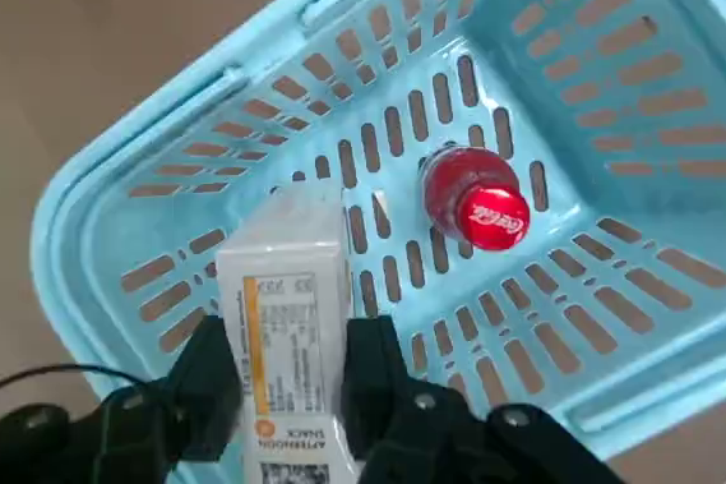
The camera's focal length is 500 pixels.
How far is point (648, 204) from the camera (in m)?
0.297
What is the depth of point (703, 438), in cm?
36.6
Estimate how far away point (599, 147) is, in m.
0.325
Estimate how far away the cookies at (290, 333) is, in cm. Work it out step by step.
Physical size ≈ 3.0 cm
Edge pixels: (227, 337), (344, 331)
Apparent size = sqrt((344 - 227)^2 + (337 - 331)^2) = 117 px
Depth = focal length * physical size / apparent size = 500 * 3.0 / 117 = 12.8 cm
